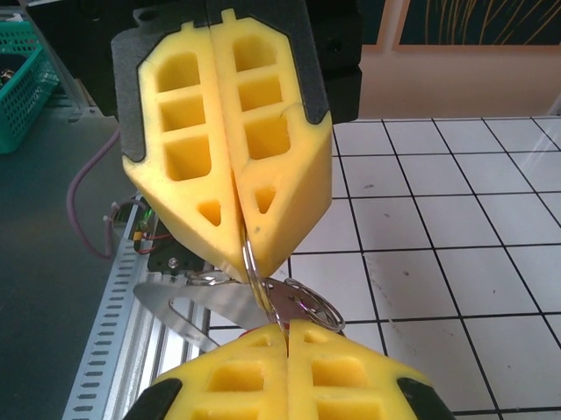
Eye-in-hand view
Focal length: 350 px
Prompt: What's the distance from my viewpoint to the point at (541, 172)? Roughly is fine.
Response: Roughly 23 in

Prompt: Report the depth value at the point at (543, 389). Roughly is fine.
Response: Roughly 14 in

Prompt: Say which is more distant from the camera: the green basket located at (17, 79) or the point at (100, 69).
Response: The green basket located at (17, 79)

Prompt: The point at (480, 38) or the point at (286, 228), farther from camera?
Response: The point at (480, 38)

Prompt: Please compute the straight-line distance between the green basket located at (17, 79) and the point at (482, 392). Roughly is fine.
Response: Roughly 31 in

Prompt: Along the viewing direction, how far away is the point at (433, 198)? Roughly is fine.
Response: Roughly 21 in

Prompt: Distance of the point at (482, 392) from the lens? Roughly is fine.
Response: Roughly 14 in

